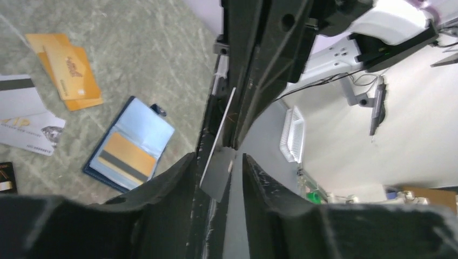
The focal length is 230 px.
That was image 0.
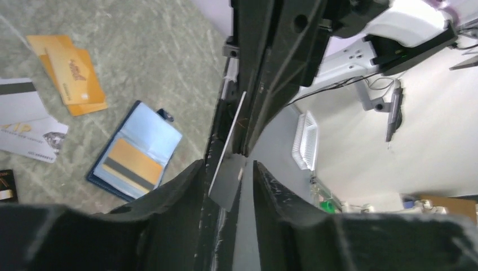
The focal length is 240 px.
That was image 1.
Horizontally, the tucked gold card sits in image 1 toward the left.
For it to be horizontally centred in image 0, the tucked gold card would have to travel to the right.
